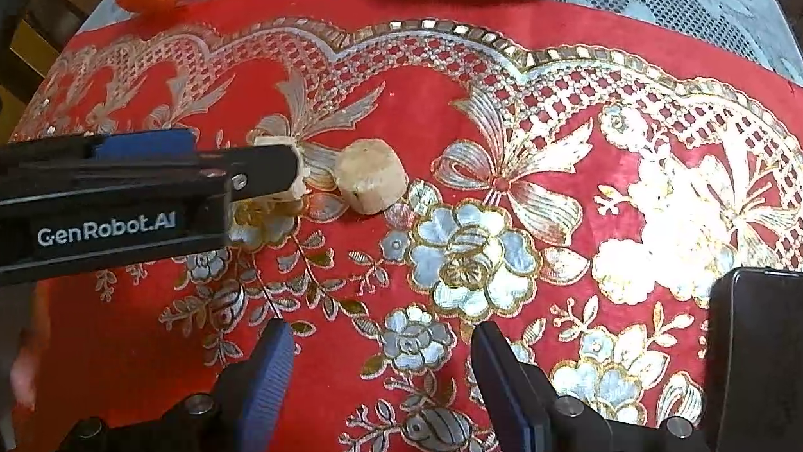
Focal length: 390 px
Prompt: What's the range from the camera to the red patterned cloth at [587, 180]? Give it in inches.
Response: 6.1 in

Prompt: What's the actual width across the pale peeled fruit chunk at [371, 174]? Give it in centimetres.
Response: 2.8 cm

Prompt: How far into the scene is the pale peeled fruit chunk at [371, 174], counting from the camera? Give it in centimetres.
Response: 16.2 cm

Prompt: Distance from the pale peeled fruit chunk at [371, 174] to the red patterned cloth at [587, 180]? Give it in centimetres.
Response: 9.5 cm

